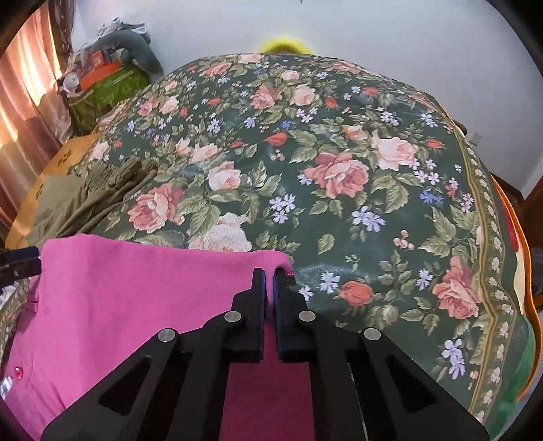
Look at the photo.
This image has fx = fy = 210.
Input: Determine whether the pink pants located at (129, 299) is located at a distance greater than 200 millimeters from the camera.
Output: No.
Input: Range to the surface at (402, 345)?
Output: I'd say 90 millimeters.
Input: So how far away from us is the surface at (356, 337) in this picture?
Output: About 66 millimeters from the camera.
Input: how far away is the surface at (285, 283) from the camera in this shot
Output: About 105 millimeters.
Input: In this picture, how far from the camera is the surface at (306, 252)?
Output: Maybe 155 millimeters.
Input: Camera distance of the surface at (327, 206)?
Output: 174 millimeters from the camera.
